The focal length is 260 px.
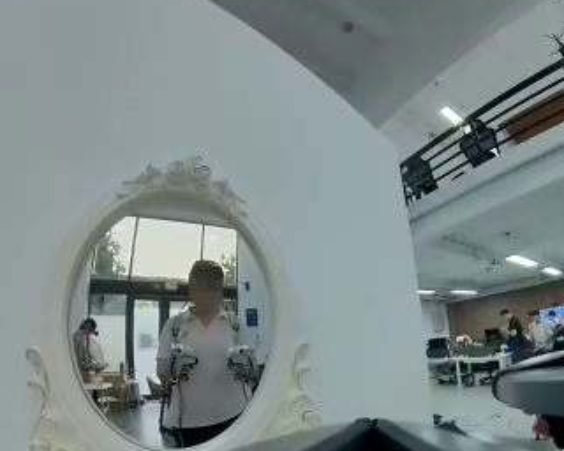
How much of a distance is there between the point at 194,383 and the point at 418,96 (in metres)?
5.029

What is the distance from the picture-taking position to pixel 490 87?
3.408 m

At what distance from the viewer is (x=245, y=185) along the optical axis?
2.353 feet

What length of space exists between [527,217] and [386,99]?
3.044 m

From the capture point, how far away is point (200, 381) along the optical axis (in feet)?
1.751

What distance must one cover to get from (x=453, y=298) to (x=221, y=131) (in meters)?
6.310

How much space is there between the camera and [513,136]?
200.7 centimetres

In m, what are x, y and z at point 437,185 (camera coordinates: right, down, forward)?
(1.969, -0.601, 3.101)

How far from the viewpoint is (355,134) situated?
41.57 inches

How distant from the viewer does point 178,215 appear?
0.645 m

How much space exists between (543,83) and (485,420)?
4447 mm

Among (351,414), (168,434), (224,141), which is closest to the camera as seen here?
(168,434)

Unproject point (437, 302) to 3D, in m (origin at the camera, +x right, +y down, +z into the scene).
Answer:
(3.627, 1.738, 5.331)

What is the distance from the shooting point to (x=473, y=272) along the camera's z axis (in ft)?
14.150

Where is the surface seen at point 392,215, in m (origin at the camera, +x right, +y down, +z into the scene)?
(0.418, -0.049, 0.978)

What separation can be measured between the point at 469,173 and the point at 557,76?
1539 mm

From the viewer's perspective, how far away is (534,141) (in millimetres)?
1727

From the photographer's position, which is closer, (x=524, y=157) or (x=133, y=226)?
(x=133, y=226)

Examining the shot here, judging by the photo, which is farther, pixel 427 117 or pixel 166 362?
pixel 427 117

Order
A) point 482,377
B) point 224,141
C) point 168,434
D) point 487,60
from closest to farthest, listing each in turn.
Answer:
1. point 168,434
2. point 224,141
3. point 487,60
4. point 482,377

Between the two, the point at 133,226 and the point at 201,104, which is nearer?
the point at 133,226

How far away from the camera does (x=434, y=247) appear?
10.833 feet

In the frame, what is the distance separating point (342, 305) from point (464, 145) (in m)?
3.126
